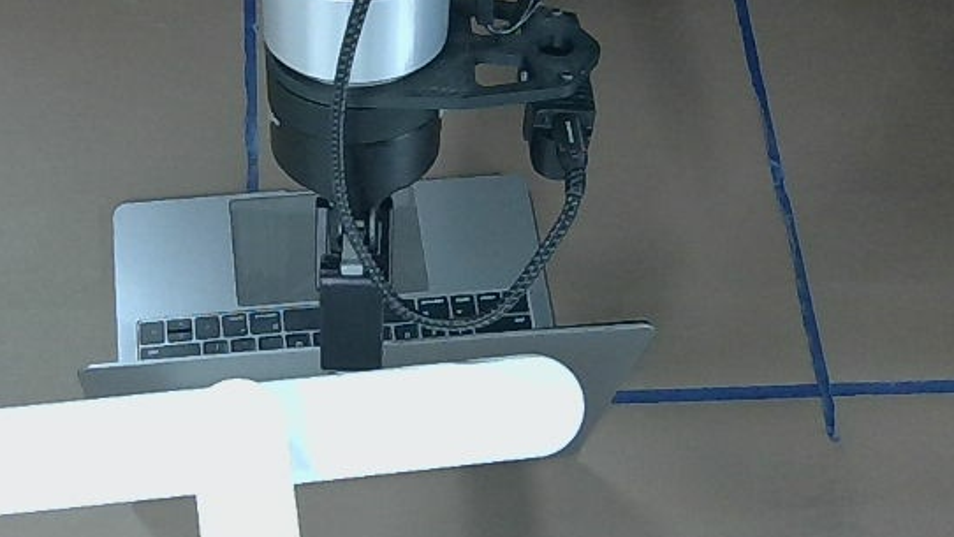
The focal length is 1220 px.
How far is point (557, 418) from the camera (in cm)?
48.4
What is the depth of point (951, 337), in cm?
88.3
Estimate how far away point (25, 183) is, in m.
0.897
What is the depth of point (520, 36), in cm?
50.2
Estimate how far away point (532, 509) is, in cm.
81.6
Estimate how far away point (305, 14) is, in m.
0.453
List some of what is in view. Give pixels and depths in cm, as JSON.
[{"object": "grey laptop", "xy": [220, 289], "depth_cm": 86.1}, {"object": "black braided cable", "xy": [337, 108], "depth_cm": 48.3}]
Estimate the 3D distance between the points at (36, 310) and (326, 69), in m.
0.453
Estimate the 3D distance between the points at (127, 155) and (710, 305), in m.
0.444
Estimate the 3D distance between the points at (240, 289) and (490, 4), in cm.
41.6
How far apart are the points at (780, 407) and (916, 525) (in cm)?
11.4
